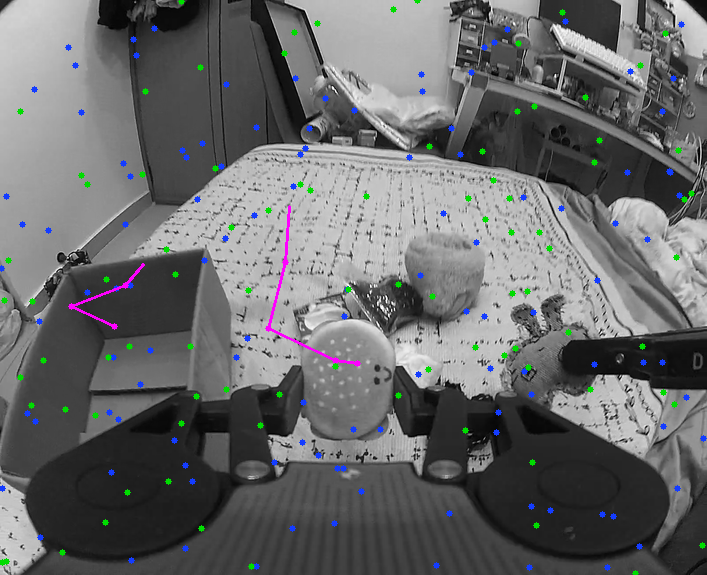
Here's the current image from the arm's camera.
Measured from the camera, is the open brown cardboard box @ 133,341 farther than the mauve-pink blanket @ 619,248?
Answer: No
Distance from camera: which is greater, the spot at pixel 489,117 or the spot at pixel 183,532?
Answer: The spot at pixel 489,117 is further.
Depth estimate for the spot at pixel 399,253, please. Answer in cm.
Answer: Maybe 41.4 centimeters.
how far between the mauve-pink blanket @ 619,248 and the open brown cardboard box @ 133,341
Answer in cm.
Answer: Roughly 72.5 centimeters in a straight line.
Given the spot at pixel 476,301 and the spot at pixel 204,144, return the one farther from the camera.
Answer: The spot at pixel 204,144 is deeper.
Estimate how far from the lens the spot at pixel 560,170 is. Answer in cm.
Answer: Maybe 98.2 centimeters.
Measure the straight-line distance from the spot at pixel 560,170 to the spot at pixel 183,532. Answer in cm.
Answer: About 134.2 centimeters, straight-line.
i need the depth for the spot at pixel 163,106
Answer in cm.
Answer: It's roughly 115.2 centimeters from the lens.
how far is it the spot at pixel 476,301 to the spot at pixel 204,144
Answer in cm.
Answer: I'd say 140.2 centimeters.
